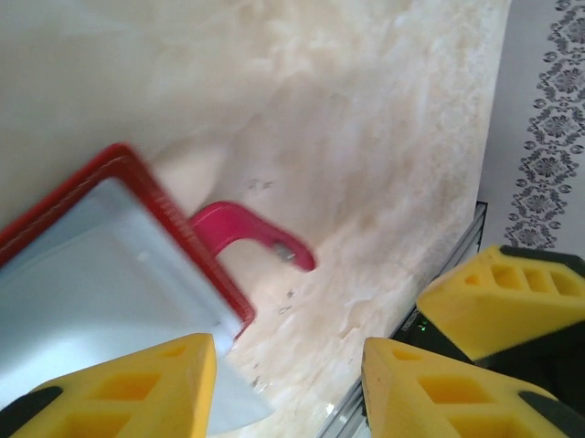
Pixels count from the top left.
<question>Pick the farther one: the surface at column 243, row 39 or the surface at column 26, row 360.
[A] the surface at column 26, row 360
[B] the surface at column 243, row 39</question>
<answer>B</answer>
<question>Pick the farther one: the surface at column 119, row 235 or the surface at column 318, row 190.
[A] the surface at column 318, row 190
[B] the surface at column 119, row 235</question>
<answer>A</answer>
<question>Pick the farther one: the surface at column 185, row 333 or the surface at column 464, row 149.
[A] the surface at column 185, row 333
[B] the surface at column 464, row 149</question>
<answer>B</answer>
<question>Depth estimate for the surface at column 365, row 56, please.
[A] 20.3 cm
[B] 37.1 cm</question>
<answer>A</answer>
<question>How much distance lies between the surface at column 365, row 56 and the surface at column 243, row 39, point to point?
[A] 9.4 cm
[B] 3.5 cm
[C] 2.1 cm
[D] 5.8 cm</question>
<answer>A</answer>
